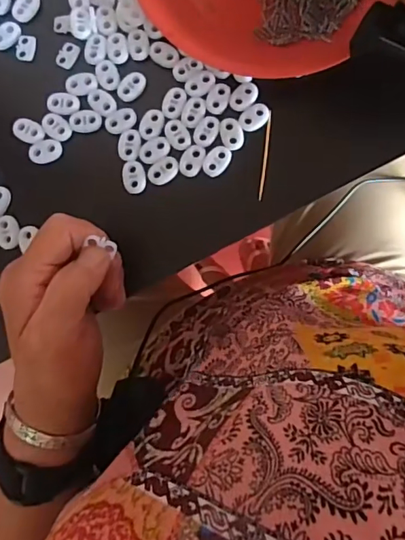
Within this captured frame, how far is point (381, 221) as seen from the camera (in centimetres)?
48.0

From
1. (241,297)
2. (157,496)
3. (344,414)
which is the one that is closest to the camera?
(344,414)

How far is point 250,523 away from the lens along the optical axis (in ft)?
0.708

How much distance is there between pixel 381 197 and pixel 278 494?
0.347 m

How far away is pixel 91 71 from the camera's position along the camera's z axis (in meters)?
0.327

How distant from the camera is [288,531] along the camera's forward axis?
0.206 metres

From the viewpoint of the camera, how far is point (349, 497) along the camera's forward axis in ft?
0.664

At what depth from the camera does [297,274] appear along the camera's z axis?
0.418 metres

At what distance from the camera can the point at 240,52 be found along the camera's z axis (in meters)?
0.319

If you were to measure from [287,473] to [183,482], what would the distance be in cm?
5.2

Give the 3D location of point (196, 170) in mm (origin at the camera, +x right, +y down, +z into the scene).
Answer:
(-4, -71, 325)

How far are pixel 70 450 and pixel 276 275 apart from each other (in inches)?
8.35

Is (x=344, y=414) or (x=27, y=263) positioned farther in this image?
(x=27, y=263)

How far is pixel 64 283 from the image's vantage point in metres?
0.257

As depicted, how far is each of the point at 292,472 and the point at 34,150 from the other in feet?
0.839

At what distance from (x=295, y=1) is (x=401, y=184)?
0.240 meters

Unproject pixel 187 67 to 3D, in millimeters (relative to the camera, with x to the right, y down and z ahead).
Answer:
(-11, -145, 321)

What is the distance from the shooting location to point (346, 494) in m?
0.204

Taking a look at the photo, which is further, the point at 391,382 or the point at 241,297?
the point at 241,297

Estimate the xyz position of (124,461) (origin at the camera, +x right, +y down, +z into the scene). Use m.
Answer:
(-0.041, 0.100, 0.282)

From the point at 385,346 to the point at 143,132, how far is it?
20.5 cm

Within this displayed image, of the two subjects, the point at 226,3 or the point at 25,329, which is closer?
the point at 25,329

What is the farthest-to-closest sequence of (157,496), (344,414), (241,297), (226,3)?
(241,297) > (226,3) > (157,496) > (344,414)
